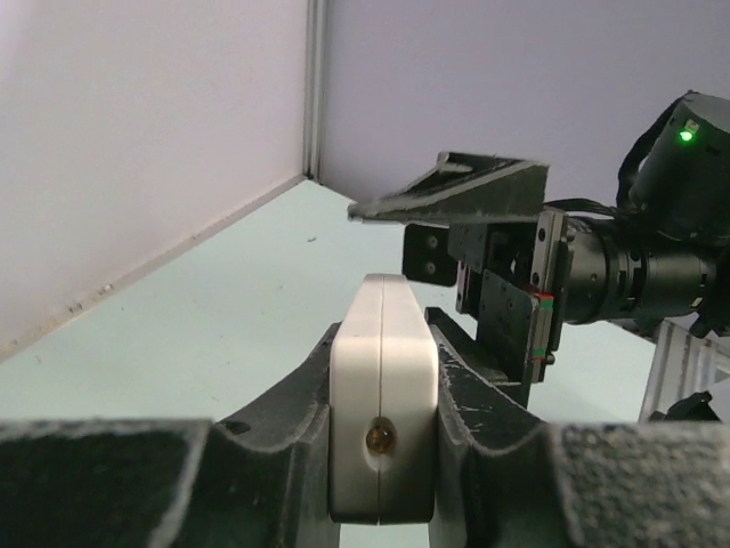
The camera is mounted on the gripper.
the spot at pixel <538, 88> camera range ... 725 millimeters
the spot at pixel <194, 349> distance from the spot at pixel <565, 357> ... 527 millimeters
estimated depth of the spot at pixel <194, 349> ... 661 millimeters
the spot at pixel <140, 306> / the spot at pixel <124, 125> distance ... 246 millimeters
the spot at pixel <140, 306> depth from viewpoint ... 710 millimeters
